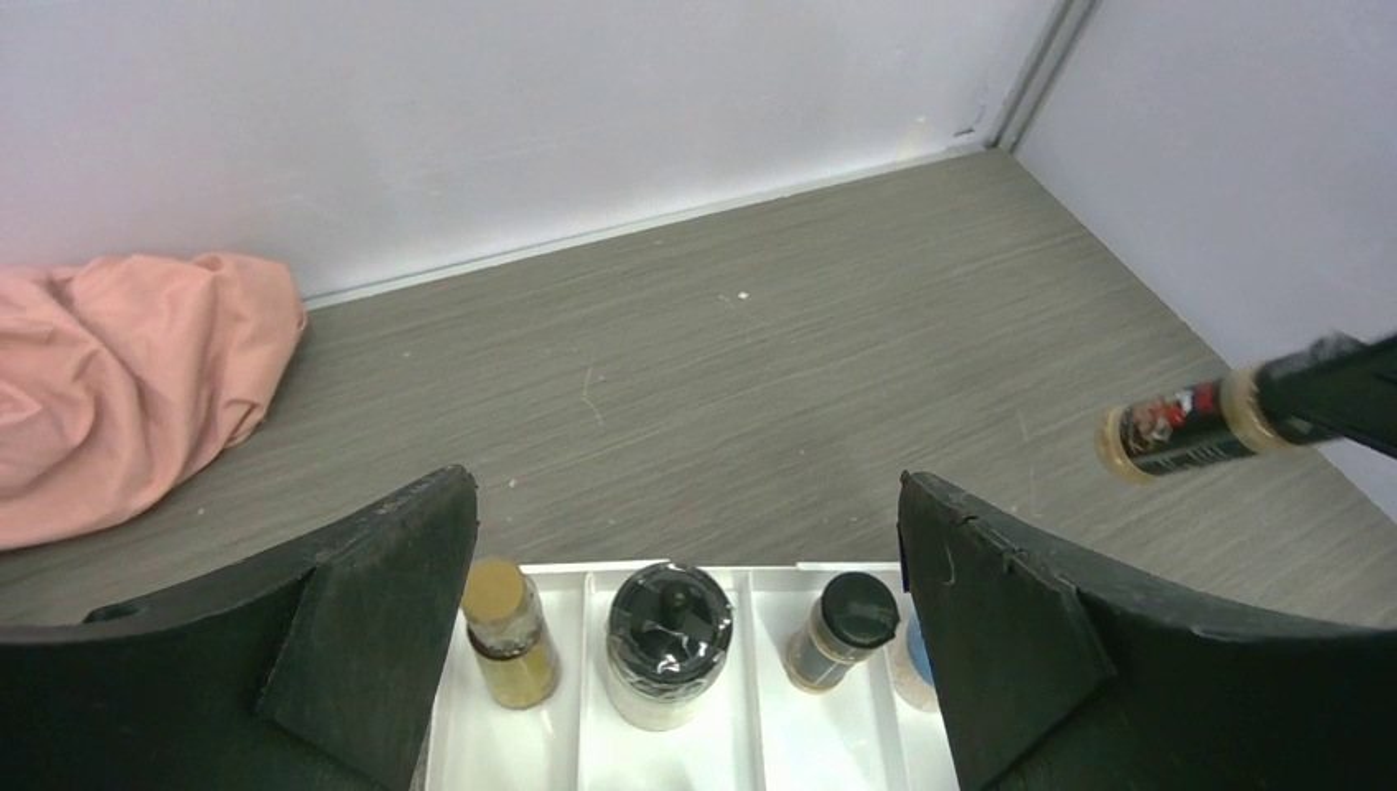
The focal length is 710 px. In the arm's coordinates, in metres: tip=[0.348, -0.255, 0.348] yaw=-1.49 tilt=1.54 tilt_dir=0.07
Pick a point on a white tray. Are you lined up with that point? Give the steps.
White tray: at (773, 737)
Where the gripper would land if lowered straight down: (626, 783)
Error right in the image ≈ 0.087 m
Error up in the image ≈ 0.026 m
Image right, in the arm's axes = (cos(yaw), sin(yaw)) = (cos(-1.49), sin(-1.49)) = (0.081, -0.997)
Image up, in the arm's axes = (-sin(yaw), cos(yaw)) = (0.997, 0.081)
Move = error right * image right + error up * image up = 0.087 * (0.081, -0.997) + 0.026 * (0.997, 0.081) = (0.033, -0.085) m
New position = tip + move = (0.348, -0.255) + (0.033, -0.085) = (0.381, -0.340) m
Length of the move = sqrt(0.033^2 + (-0.085)^2) = 0.091 m
Lined up (within 0.02 m)? 0.091 >= 0.02, so no
